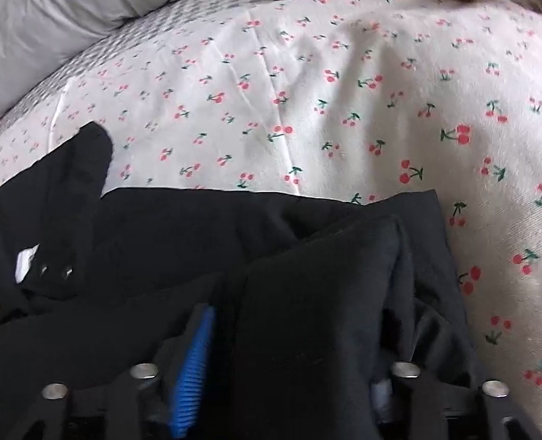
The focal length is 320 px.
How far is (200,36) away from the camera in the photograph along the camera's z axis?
0.933ft

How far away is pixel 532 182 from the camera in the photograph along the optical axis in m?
0.109

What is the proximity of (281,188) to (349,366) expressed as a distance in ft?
0.452

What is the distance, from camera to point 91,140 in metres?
0.251

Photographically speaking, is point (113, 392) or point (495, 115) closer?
point (113, 392)

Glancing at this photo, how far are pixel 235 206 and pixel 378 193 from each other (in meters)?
0.080

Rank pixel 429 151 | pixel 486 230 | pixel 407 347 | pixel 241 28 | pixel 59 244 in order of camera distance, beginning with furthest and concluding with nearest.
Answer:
pixel 241 28 > pixel 59 244 > pixel 429 151 > pixel 486 230 > pixel 407 347

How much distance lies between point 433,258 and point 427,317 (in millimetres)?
31

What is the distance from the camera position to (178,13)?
423mm

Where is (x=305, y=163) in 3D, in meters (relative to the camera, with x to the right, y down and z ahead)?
(0.022, -0.036, 0.200)

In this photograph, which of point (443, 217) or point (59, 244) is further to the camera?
point (59, 244)

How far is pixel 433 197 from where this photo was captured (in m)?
0.138

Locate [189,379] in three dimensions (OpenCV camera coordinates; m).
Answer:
(-0.022, 0.044, 0.077)

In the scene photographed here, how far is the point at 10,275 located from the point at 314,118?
0.302m

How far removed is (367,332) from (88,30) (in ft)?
2.262

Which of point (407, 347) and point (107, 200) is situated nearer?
point (407, 347)

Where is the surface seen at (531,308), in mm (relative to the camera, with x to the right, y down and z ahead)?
(103, 34, 90)

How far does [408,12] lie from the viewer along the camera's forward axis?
0.714 feet

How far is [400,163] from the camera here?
168 mm

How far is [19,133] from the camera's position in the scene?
1.136 ft

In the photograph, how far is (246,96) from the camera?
24.1 centimetres

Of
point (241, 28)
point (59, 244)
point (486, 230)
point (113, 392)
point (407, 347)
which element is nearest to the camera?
point (113, 392)

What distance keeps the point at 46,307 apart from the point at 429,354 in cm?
24.9
